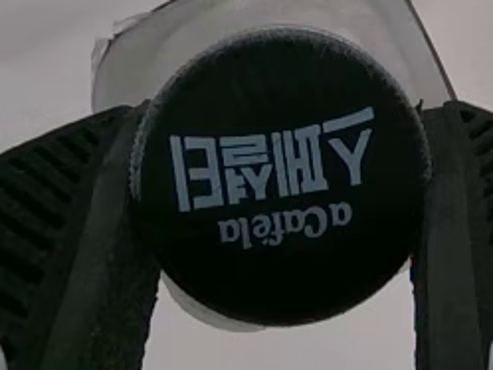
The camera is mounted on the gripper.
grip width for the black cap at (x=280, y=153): 3.6 cm
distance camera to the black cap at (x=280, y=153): 9.6 cm
